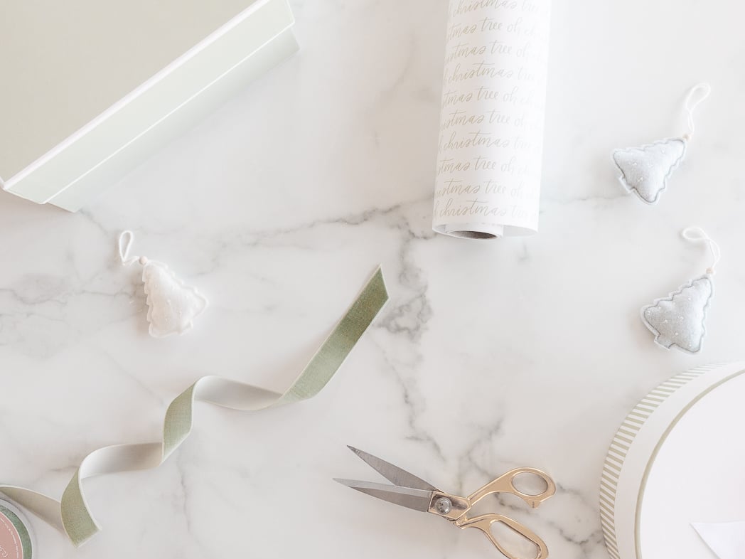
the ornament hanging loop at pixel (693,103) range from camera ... 68.1 centimetres
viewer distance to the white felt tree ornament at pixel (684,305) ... 65.1 centimetres
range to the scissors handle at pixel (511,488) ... 64.7 centimetres
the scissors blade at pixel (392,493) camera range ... 63.4 centimetres
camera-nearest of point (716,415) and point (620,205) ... point (716,415)
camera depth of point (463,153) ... 62.6 centimetres
